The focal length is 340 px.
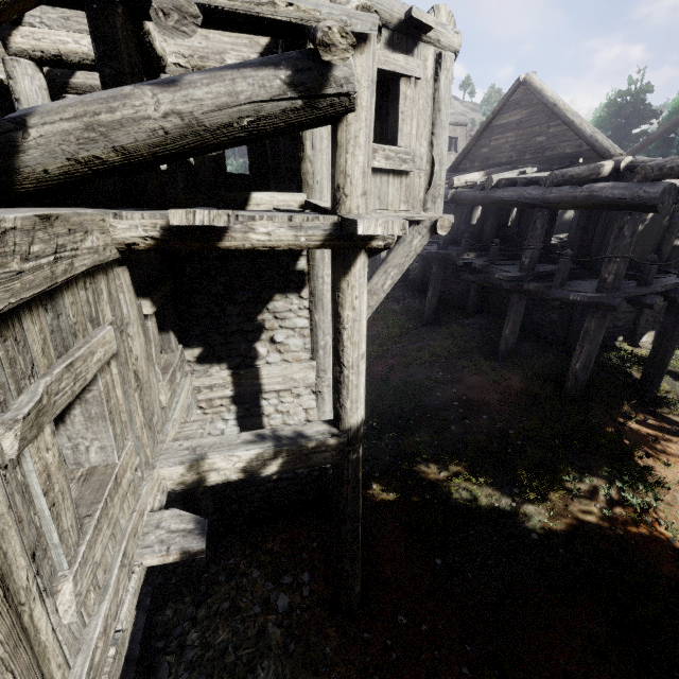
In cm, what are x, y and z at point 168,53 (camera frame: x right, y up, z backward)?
(-309, 516, -612)

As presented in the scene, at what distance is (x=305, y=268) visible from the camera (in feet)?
19.1

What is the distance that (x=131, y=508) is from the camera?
3219 mm

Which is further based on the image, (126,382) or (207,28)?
(207,28)

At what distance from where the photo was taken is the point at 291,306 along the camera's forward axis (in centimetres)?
602

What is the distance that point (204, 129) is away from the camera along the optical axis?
2857 mm

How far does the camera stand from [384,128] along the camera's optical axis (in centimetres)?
747

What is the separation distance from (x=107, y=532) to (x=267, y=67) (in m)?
3.93

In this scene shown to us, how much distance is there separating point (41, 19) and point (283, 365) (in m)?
6.99

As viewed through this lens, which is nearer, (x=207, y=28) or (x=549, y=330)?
(x=207, y=28)

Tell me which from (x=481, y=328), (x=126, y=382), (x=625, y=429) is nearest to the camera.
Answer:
(x=126, y=382)

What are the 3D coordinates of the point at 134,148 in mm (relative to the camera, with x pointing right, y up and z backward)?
(-1683, 1570, -2783)

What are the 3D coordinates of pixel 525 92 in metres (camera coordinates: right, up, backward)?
(6.77, 8.97, -12.35)

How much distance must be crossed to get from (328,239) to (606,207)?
785cm

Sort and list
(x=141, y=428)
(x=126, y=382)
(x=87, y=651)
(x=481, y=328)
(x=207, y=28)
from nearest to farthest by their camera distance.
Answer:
(x=87, y=651) → (x=126, y=382) → (x=141, y=428) → (x=207, y=28) → (x=481, y=328)

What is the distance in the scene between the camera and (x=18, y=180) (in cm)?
268

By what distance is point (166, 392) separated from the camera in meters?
4.27

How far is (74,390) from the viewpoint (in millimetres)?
2203

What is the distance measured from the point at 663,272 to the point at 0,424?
14248 millimetres

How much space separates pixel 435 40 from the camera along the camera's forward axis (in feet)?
17.0

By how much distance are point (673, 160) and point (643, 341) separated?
685cm

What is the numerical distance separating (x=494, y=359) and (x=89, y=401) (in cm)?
1064

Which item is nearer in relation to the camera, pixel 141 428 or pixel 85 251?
pixel 85 251
